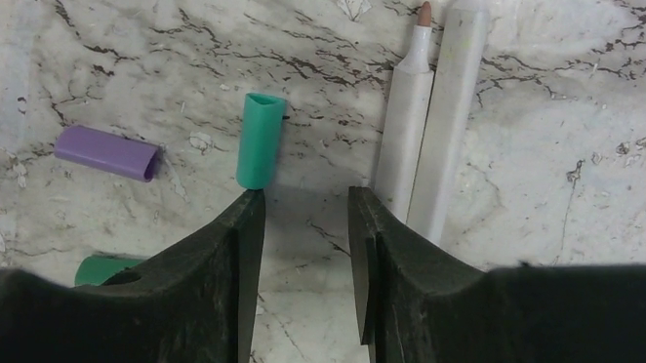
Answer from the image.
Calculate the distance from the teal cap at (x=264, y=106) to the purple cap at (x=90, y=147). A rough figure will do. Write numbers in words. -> Six centimetres
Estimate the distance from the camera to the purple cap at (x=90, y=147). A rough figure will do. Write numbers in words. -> Fourteen centimetres
